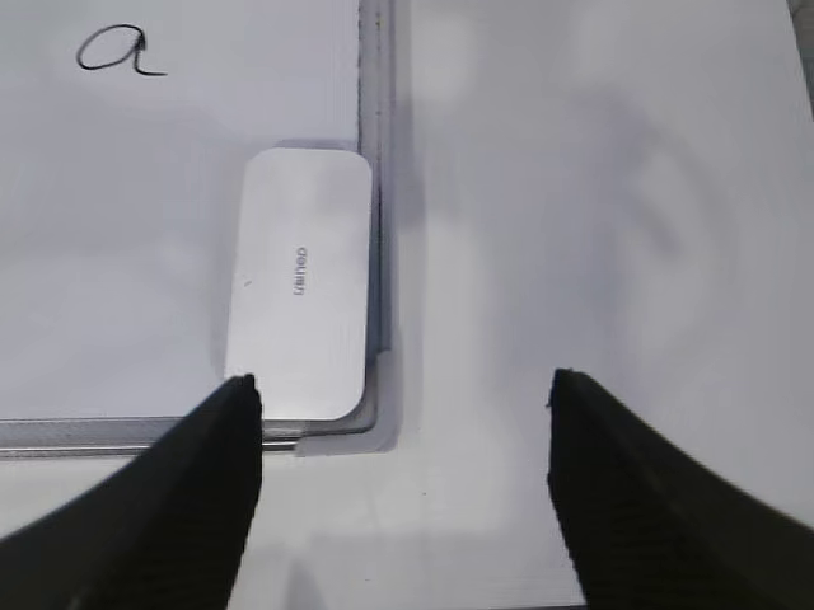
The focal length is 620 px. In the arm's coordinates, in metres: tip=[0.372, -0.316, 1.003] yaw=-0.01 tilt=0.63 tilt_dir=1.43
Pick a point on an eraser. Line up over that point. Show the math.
Eraser: at (303, 282)
Spot straight below the gripper: (362, 408)
Gap right in the image: about -0.029 m
Gap up in the image: about 0.058 m
Image right, in the arm's axes = (cos(yaw), sin(yaw)) = (cos(-0.01), sin(-0.01)) = (1.000, -0.010)
Image up, in the arm's axes = (-sin(yaw), cos(yaw)) = (0.010, 1.000)
Move = gap right * image right + gap up * image up = -0.029 * (1.000, -0.010) + 0.058 * (0.010, 1.000) = (-0.028, 0.058) m
Goal = tip + move = (0.372, -0.316) + (-0.028, 0.058) = (0.344, -0.258) m
Distance to move = sqrt((-0.028)^2 + 0.058^2) = 0.064 m
Lined up before moving (within 0.02 m)? 0.064 >= 0.02, so no
